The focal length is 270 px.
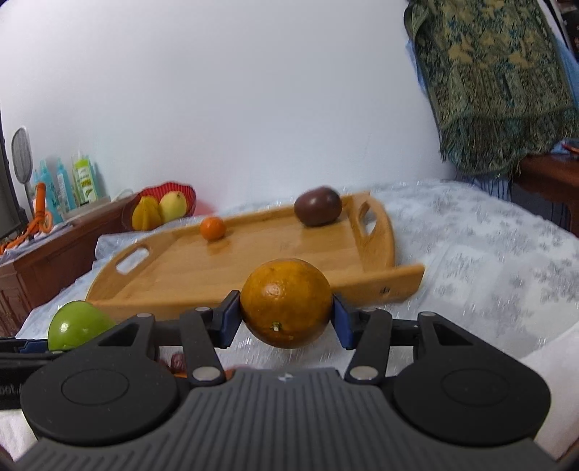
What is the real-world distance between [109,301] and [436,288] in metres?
0.32

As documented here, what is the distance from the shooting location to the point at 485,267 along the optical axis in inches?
7.64

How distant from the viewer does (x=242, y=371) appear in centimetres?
5.8

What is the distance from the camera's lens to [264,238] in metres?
0.36

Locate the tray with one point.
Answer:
(253,261)

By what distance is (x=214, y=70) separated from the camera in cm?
66.8

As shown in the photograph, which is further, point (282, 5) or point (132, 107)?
point (132, 107)

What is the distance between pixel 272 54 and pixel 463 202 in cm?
61.5

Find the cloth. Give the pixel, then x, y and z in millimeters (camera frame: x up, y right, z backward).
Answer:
[489, 272], at (-36, 178, -187)

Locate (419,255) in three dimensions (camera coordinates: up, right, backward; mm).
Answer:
(-24, 130, -241)

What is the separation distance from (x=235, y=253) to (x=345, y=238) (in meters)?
0.14

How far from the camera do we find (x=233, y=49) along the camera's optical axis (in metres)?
0.64

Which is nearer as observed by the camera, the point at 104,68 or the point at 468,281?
the point at 468,281

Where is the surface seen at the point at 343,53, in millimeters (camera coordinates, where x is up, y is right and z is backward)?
(487, 155, -614)

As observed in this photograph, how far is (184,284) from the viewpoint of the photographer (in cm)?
28.8

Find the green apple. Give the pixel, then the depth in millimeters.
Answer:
(81, 324), 126 millimeters

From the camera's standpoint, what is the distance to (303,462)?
0.03 m

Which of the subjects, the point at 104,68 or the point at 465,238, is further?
the point at 104,68

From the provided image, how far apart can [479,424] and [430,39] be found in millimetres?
827

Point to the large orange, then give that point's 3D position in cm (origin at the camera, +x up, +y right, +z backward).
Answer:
[286,303], at (-3.1, 0.0, -11.3)

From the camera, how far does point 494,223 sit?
0.881 ft
